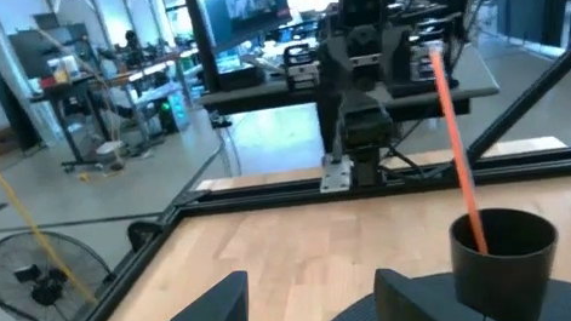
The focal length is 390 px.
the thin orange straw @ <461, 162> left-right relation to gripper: right
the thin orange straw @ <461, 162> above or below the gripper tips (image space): above
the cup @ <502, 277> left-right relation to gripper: right
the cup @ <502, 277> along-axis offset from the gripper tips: 16.4 cm
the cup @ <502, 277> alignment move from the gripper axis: 16.3 cm to the right / 9.0 cm down
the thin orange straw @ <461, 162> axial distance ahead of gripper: 23.6 cm
